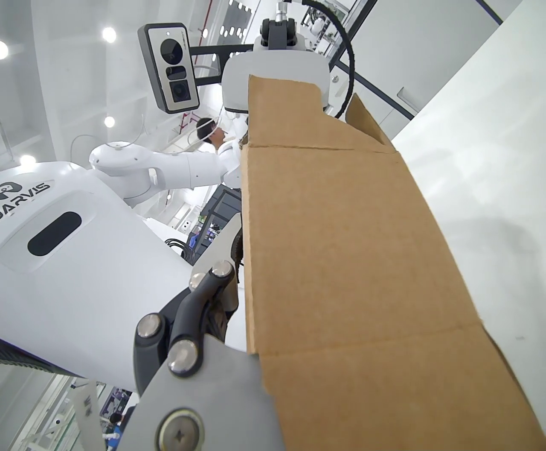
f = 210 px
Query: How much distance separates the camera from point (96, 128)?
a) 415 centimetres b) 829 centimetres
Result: a)
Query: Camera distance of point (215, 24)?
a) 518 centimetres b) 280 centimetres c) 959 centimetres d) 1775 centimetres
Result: a)
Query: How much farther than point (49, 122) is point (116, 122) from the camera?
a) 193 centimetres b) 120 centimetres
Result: b)
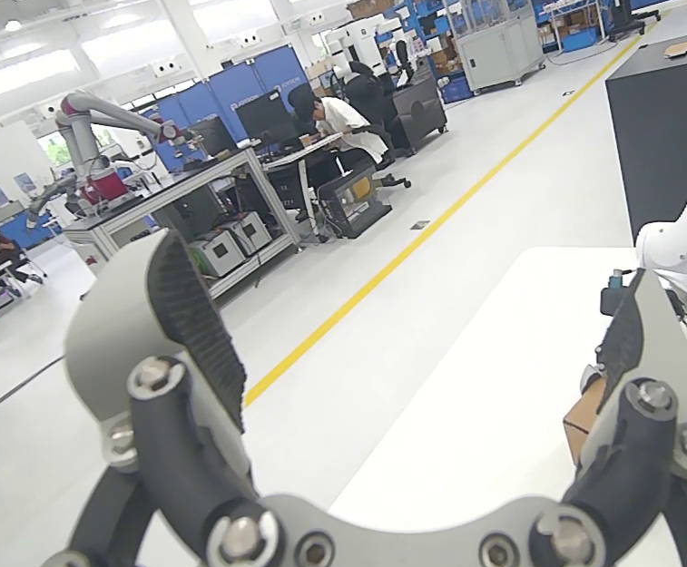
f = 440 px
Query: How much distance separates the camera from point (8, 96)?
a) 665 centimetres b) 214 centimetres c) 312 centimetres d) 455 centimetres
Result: a)
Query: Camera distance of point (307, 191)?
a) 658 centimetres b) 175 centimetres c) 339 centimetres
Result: c)
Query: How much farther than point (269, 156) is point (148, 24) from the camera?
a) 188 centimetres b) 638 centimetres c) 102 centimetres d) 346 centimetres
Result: d)
